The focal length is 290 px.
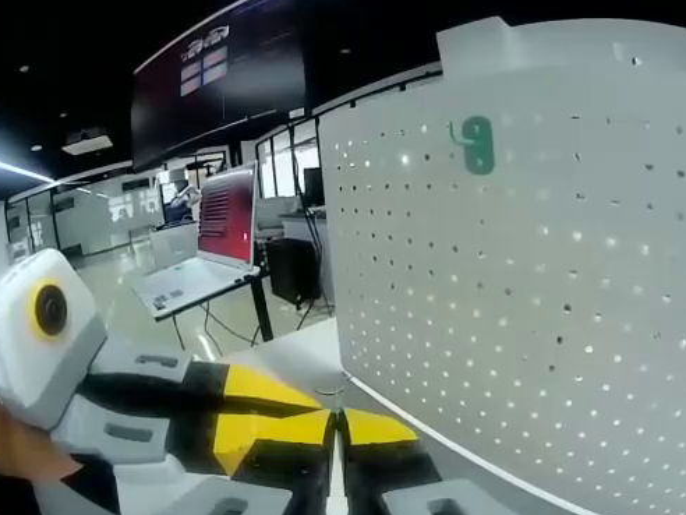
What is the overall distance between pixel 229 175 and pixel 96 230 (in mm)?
5666

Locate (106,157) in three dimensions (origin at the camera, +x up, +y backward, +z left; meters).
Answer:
(2.012, -4.082, 4.504)

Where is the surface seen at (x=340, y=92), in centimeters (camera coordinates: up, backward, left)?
(242.0, -386.0, 1.3)

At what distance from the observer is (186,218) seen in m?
4.157

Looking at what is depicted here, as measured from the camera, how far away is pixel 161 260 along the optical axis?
3521 mm

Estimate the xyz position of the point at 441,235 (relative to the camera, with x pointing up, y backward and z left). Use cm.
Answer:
(2.0, -24.5, -8.5)

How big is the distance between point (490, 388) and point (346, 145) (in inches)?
11.47

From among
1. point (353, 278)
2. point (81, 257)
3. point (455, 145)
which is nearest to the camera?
point (455, 145)

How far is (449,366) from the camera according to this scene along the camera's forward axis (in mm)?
264

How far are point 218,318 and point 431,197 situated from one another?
2689 millimetres

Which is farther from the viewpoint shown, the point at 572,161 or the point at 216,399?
the point at 572,161

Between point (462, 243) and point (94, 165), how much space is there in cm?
637.6

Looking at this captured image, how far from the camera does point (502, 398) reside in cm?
21.6

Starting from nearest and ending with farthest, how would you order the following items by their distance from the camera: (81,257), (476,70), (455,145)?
(455,145) → (476,70) → (81,257)

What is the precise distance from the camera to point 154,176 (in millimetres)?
4812

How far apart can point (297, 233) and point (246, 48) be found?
237.6 cm

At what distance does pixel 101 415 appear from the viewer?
0.280ft

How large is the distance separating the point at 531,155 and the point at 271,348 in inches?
20.33

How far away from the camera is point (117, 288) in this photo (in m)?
3.368

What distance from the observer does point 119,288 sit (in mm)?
3367

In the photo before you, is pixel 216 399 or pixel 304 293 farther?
pixel 304 293

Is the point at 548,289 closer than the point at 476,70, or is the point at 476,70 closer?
the point at 548,289

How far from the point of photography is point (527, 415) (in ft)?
0.636
